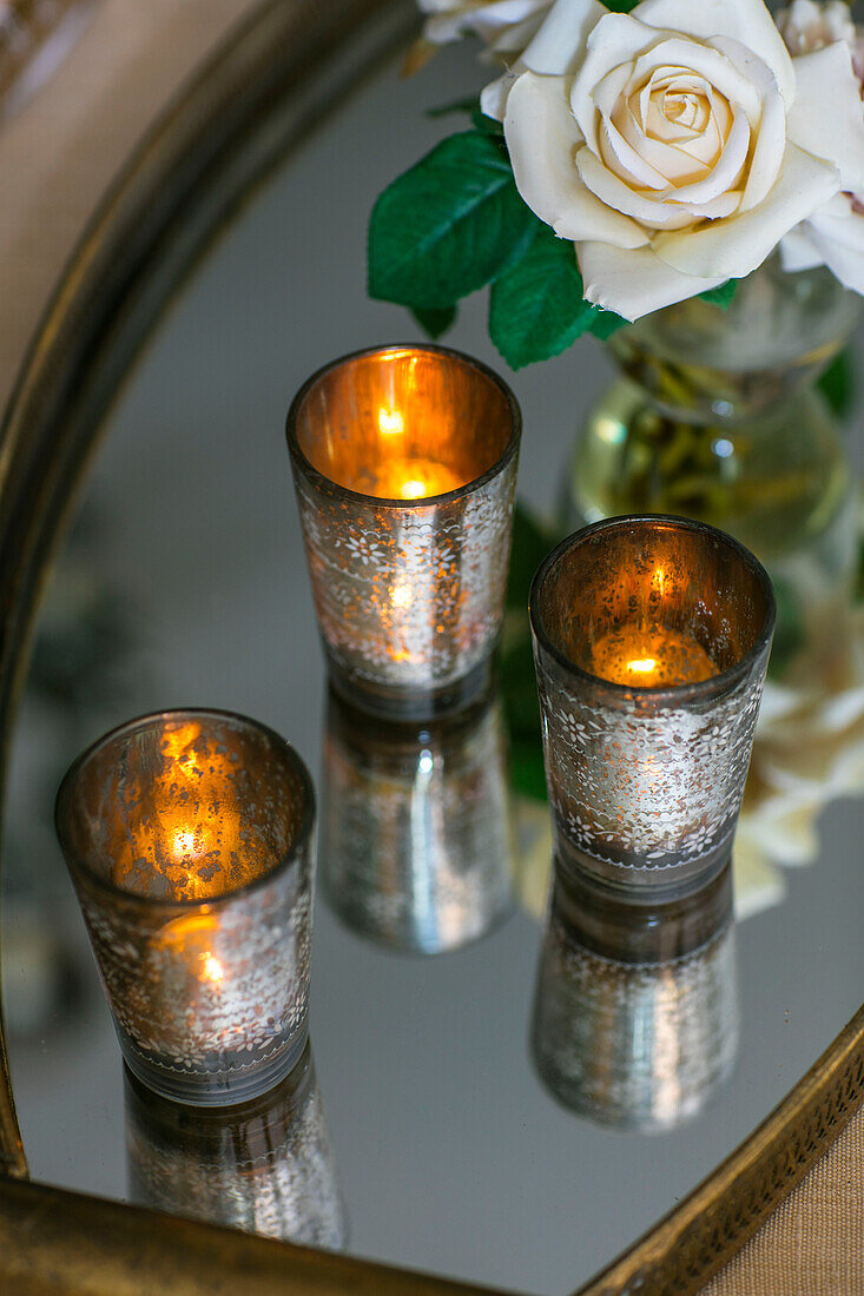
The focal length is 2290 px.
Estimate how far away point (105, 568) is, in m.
0.62
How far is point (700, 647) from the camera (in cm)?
51.9
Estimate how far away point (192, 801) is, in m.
0.48
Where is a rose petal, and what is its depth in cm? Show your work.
Position in the image: (752, 224)
Edge pixels: (675, 269), (836, 170)
Size in the image = √((836 - 675)² + (269 - 170)²) = 189 px
True size ≈ 3.9 cm
Distance = focal length · true size / size in the image = 2290 · 3.9 / 189 = 47.3 cm
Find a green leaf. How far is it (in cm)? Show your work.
Position in the image: (447, 224)
Edge pixels: (384, 299), (505, 152)
Size in the image = √((505 - 384)² + (299 - 152)²) = 190 px
True size ≈ 4.4 cm
Distance = focal length · true size / size in the image = 2290 · 4.4 / 190 = 53.0 cm
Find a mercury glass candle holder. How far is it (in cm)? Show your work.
Position in the image: (196, 897)
Edge pixels: (172, 714), (223, 1103)
Size in the image = √((223 - 172)² + (1103 - 714)²) = 392 px
True size ≈ 7.9 cm
Distance = focal length · true size / size in the image = 2290 · 7.9 / 392 = 46.2 cm
